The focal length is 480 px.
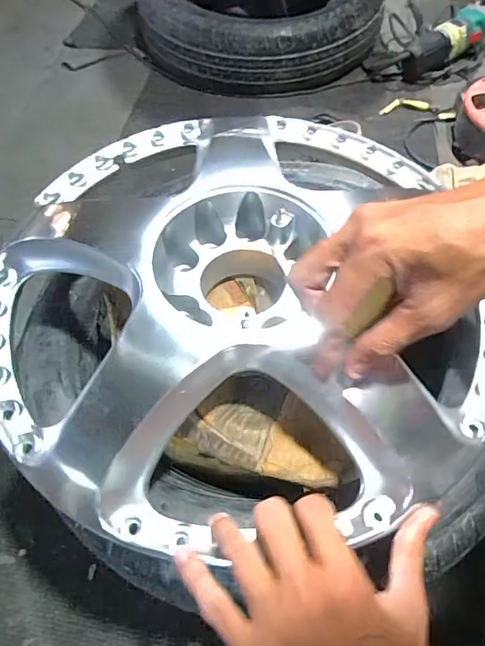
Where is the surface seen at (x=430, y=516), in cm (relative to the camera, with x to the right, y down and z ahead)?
(11.9, 12.3, 30.2)

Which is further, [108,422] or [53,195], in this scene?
[53,195]

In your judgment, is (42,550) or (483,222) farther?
(42,550)

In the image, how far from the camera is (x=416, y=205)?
26.7 cm

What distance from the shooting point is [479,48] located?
107.1cm

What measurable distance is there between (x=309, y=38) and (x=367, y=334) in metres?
0.868

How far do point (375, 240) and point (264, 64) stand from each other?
85.1cm

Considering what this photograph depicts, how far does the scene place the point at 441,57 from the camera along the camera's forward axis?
3.359 feet

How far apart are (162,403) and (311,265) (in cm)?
13.3

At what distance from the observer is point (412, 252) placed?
10.10 inches

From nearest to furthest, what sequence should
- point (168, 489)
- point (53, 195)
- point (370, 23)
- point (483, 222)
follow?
point (483, 222), point (168, 489), point (53, 195), point (370, 23)

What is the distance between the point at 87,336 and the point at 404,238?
361mm

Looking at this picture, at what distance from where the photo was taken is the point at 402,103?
100.3 centimetres

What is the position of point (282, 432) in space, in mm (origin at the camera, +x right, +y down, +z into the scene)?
(31, 85, 373)

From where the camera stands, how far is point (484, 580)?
0.465 m

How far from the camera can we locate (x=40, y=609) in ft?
1.569

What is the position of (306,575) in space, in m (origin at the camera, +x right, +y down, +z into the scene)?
(0.035, 0.136, 0.255)

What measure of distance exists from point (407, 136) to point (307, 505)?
0.836m

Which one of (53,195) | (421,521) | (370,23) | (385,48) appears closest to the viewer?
(421,521)

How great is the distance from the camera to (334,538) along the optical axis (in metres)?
0.272

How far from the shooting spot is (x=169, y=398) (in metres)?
0.323

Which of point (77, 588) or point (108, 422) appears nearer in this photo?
point (108, 422)

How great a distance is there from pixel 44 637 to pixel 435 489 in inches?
15.70
